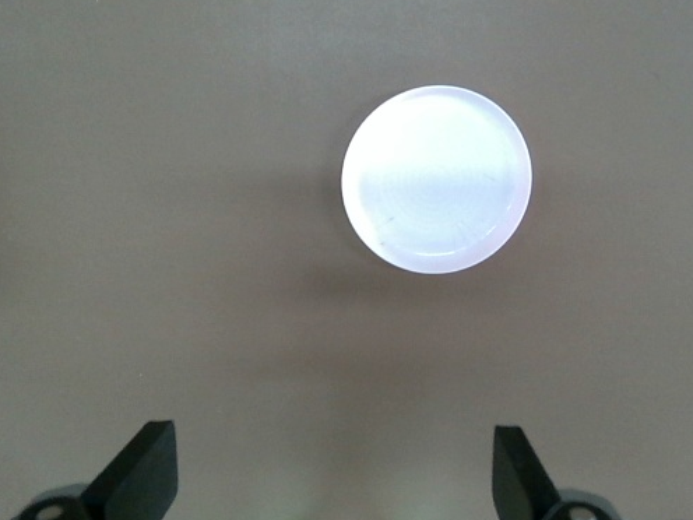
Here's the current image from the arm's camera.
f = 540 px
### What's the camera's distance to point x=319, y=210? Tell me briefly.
Approximately 555 mm.

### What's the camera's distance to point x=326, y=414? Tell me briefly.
Approximately 628 mm.

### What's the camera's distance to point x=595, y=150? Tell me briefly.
Approximately 522 mm.

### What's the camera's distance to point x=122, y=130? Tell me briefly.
Approximately 540 mm.

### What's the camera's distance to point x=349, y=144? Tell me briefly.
Approximately 518 mm.

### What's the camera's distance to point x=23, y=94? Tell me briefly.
Approximately 534 mm.

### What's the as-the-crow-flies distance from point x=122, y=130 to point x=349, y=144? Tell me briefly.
Somewhere around 226 mm.

